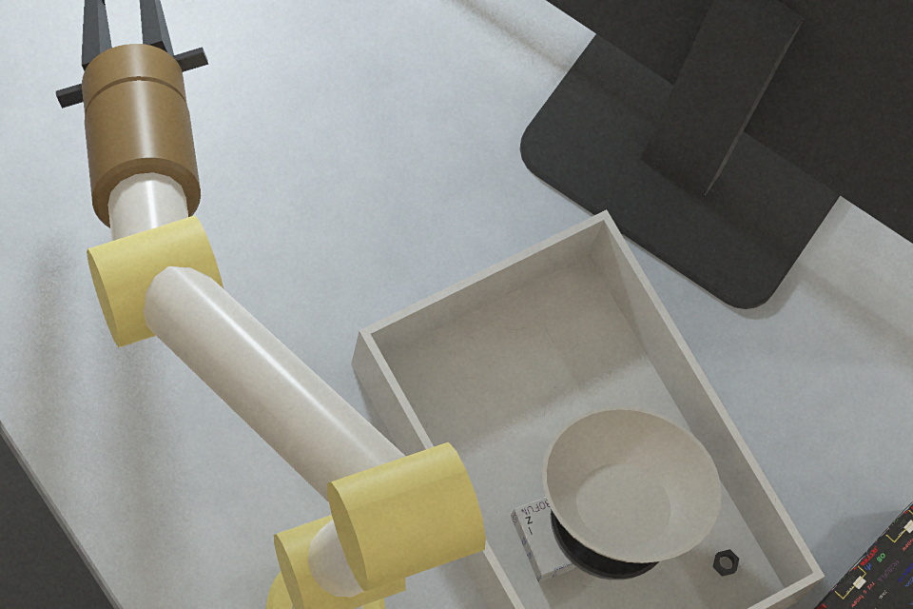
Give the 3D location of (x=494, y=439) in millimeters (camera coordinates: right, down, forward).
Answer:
(27, 96, 1892)

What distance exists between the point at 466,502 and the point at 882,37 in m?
0.483

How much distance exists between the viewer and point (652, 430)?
184.4cm

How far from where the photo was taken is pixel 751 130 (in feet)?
6.198

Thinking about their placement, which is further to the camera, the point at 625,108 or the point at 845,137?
the point at 625,108

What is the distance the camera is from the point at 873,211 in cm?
187.9

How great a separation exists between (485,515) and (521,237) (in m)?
0.214

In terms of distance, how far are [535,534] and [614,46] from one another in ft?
1.167

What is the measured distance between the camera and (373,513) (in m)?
1.380

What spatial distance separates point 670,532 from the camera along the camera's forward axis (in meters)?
1.817

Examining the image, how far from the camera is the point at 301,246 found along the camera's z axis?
1927 millimetres

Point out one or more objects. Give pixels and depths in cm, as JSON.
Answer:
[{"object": "nut", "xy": [730, 557], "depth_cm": 187.7}]

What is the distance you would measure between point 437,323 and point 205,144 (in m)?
0.220

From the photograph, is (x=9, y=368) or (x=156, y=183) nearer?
(x=156, y=183)

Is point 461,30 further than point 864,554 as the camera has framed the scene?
Yes

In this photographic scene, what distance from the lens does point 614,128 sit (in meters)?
1.975

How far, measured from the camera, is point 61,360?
187.8 centimetres

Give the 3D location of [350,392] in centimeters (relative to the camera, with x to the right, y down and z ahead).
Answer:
(-7.6, 6.3, 189.4)
